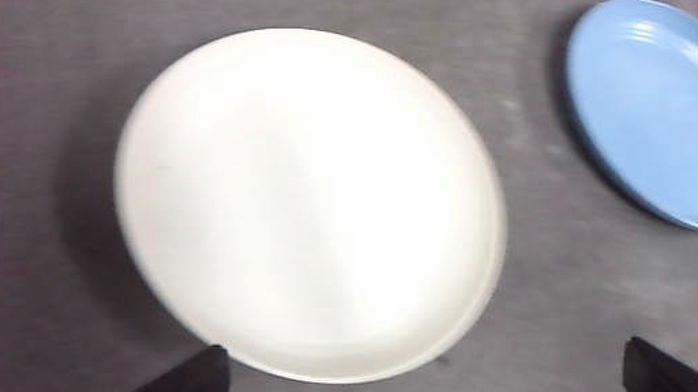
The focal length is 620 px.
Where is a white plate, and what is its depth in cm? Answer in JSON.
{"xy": [310, 204], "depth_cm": 34.9}
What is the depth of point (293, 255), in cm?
33.2
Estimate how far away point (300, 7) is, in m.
0.403
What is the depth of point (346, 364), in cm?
30.3
